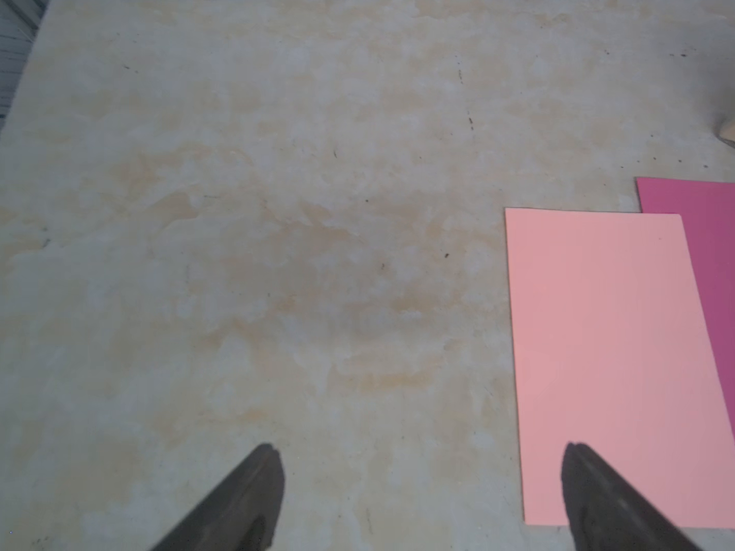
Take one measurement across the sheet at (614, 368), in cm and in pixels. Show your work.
Physical span: about 14.5 cm
Endpoints: (515, 376), (713, 362)
Span in pixels = sqrt((713 - 515)^2 + (376 - 362)^2) = 198 px
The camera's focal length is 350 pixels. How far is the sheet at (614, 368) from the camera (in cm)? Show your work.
Depth = focal length * physical span / span in pixels = 350 * 14.5 / 198 = 25.6 cm
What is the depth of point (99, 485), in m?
0.210
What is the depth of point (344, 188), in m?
0.282
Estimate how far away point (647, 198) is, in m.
0.289
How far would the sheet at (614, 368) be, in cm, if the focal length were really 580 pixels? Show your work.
Depth = focal length * physical span / span in pixels = 580 * 14.5 / 198 = 42.5 cm
